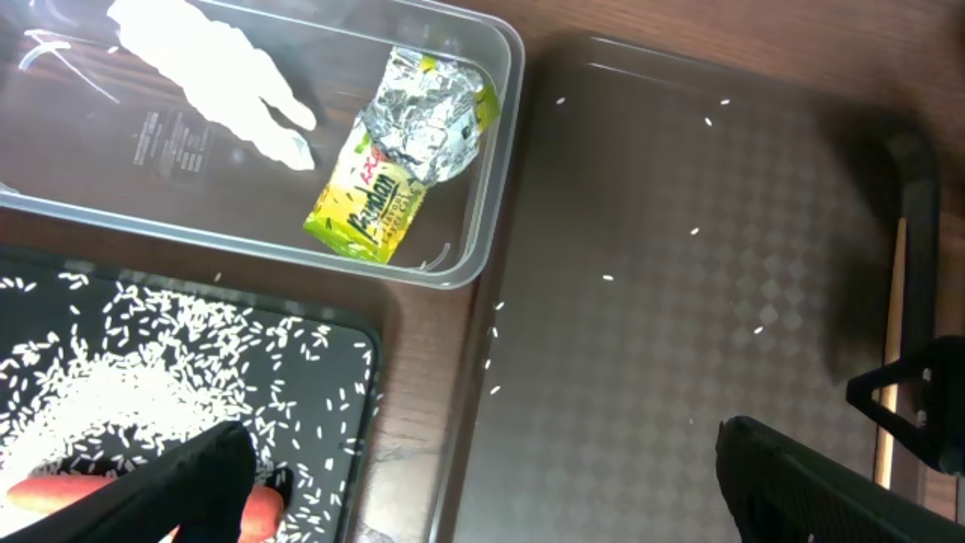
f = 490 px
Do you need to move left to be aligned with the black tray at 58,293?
Yep

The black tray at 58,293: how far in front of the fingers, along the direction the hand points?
About 178 mm

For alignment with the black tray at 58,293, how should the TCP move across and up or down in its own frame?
Left 250 mm, down 64 mm

